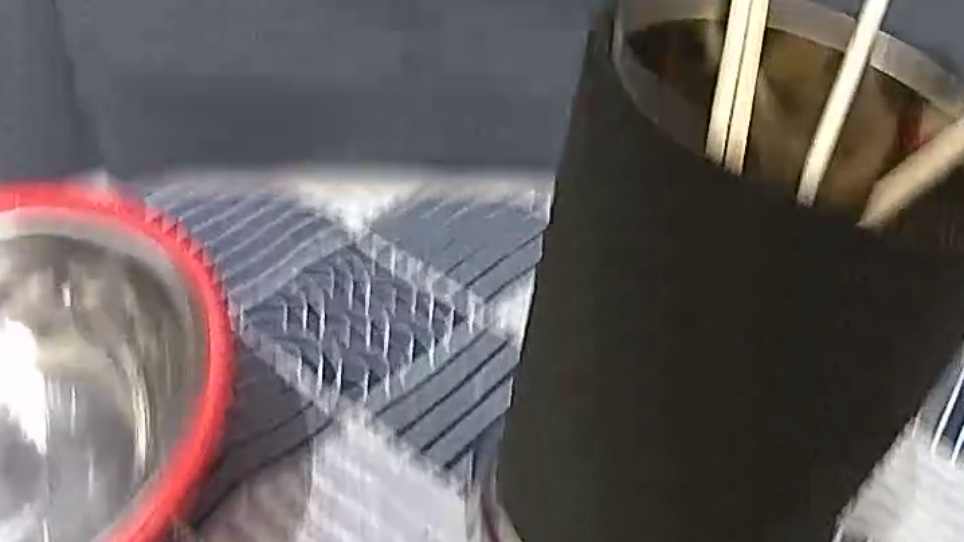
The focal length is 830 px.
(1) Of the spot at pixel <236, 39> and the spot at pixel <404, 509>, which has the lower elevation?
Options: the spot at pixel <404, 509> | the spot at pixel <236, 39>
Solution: the spot at pixel <404, 509>
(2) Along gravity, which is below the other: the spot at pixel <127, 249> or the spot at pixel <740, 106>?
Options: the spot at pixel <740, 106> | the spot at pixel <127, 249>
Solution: the spot at pixel <127, 249>
